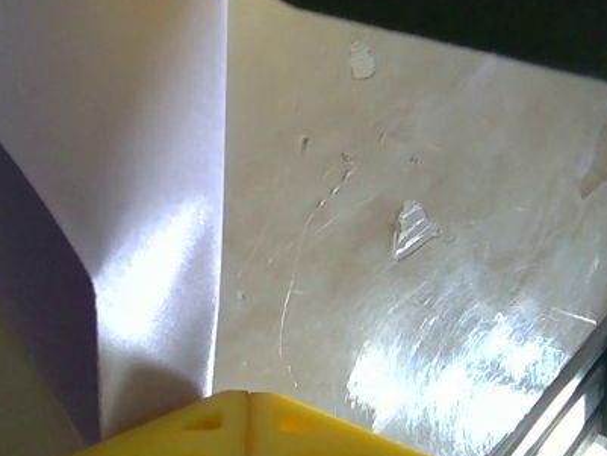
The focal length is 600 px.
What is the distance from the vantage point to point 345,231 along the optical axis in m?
0.120

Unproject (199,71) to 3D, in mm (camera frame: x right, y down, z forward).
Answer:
(-15, -22, 83)

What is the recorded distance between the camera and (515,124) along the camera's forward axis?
0.159 metres

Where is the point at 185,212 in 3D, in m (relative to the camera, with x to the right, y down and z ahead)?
(-0.017, -0.002, 0.086)

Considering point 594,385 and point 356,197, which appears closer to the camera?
point 356,197

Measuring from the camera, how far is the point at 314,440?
7.6 cm

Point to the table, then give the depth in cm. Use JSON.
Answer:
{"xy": [421, 246], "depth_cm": 14.2}

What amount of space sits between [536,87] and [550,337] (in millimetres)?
95

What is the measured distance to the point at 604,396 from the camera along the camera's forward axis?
0.282 metres

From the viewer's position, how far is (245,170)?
0.320 ft

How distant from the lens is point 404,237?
136 mm

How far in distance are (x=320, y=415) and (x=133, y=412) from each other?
0.027 meters

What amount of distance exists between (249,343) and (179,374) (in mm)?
20

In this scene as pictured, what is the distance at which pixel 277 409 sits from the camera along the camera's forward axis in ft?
0.278

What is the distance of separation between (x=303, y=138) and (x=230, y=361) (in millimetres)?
42

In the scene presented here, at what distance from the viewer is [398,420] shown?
0.509 feet

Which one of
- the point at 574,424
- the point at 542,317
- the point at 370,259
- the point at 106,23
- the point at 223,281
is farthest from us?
the point at 574,424

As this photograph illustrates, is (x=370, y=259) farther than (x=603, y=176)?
No
